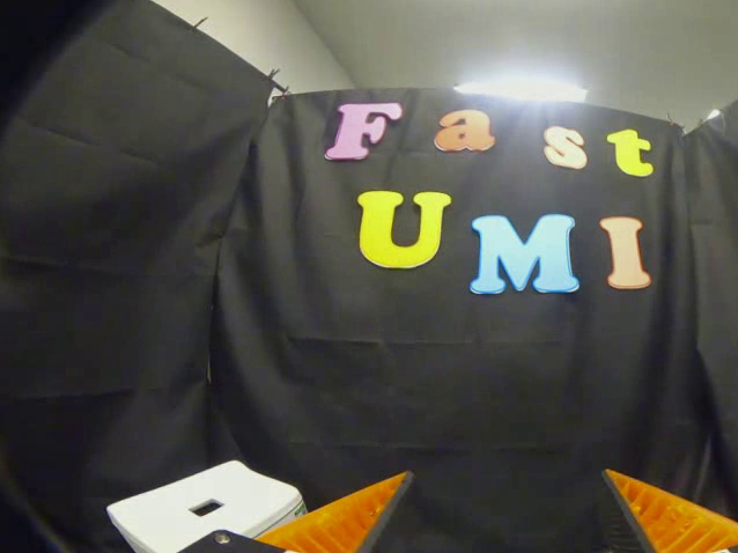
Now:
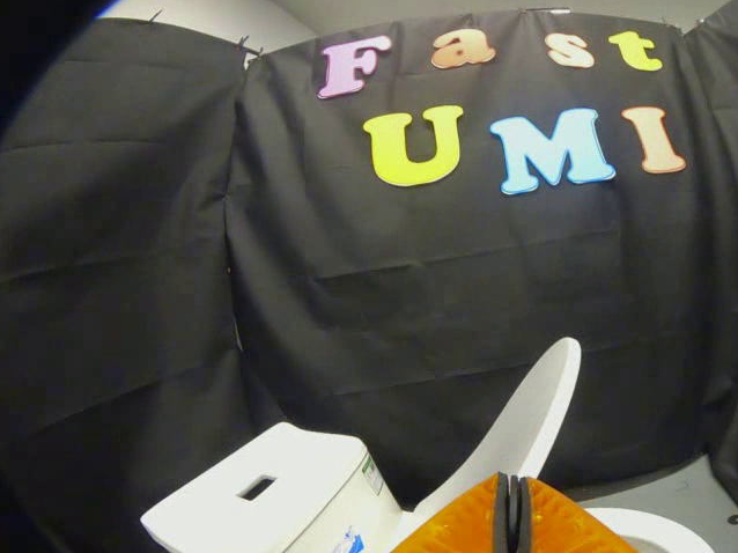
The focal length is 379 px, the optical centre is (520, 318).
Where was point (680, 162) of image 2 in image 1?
[645, 279]
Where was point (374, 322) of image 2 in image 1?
[331, 387]
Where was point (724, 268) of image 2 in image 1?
[670, 382]
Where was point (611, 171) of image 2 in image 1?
[575, 284]
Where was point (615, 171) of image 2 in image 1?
[579, 284]
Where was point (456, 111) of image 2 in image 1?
[444, 200]
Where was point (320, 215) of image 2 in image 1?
[304, 278]
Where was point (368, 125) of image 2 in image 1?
[362, 198]
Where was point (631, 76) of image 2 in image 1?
[618, 182]
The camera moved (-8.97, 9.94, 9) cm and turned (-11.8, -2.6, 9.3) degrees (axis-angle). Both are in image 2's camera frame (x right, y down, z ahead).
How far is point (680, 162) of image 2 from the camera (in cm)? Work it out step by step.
Same point in image 1: (645, 279)
Lens distortion: too large to triangulate
Depth ≈ 109.7 cm
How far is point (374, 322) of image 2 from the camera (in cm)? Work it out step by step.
Same point in image 1: (331, 387)
Lens distortion: too large to triangulate
Depth ≈ 107.1 cm
